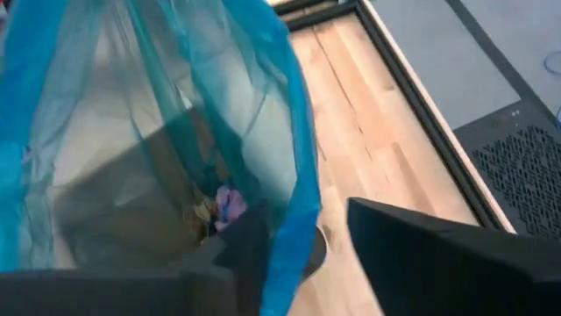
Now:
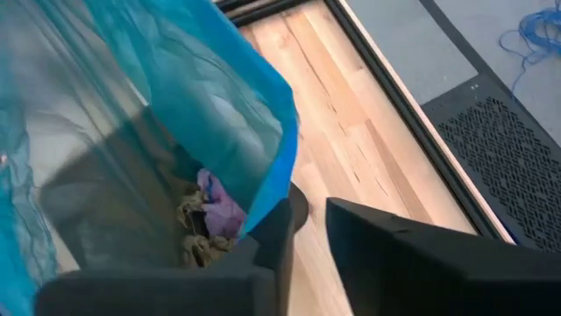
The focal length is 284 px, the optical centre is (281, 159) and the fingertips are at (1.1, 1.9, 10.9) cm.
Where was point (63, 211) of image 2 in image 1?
[74, 218]
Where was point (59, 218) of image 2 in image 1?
[68, 224]
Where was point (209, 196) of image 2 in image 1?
[224, 216]
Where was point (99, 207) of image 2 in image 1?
[113, 218]
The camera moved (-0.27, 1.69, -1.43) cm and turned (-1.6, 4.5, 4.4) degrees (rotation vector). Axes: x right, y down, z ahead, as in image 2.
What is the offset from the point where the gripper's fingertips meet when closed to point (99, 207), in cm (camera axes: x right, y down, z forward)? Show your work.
Same point in image 1: (113, 218)
Lens distortion: small
With the camera's turn undone = (113, 218) rotated by (1.6, -4.5, -4.4) degrees = (88, 227)
Parallax in y = 227 - 207 = 20 px
Pixels from centre = 227 - 159 = 68 px
Depth = (focal length * move down - pixels from centre * move ahead) / parallax = (284 * 1.69 - 68 * (-1.43)) / 20 = (479.96 - (-97.24)) / 20 = 577.2 / 20 = 28.9 cm
Right of the camera ~ -18.7 cm
Down from the camera ~ 4.9 cm
From the fingertips = (right, down, depth) - fingertips = (-18.7, 4.9, 28.9) - (1.1, 1.9, 10.9) = (-19.8, 3.0, 18.0) cm
Between the fingers? no
